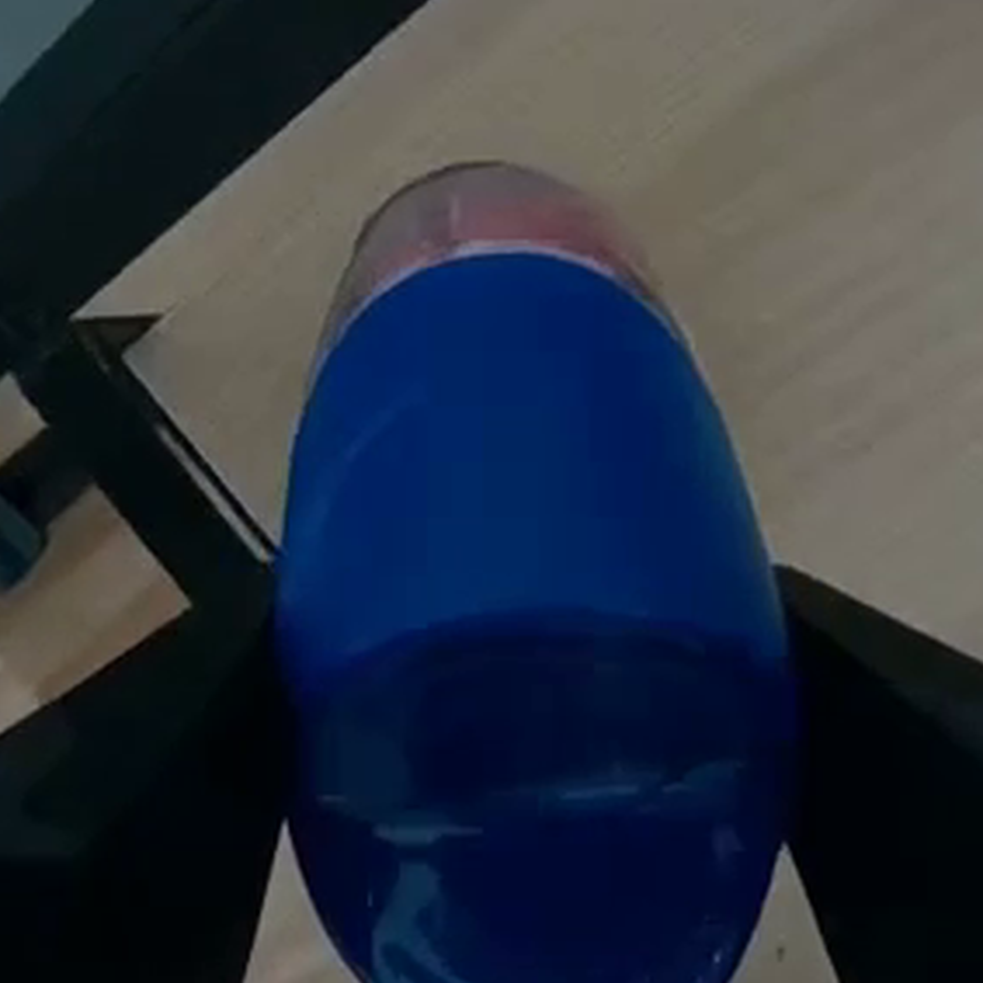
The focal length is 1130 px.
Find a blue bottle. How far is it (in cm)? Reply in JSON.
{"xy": [533, 640], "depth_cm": 7.9}
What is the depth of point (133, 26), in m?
0.653
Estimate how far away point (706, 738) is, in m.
0.081
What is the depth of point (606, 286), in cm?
11.0
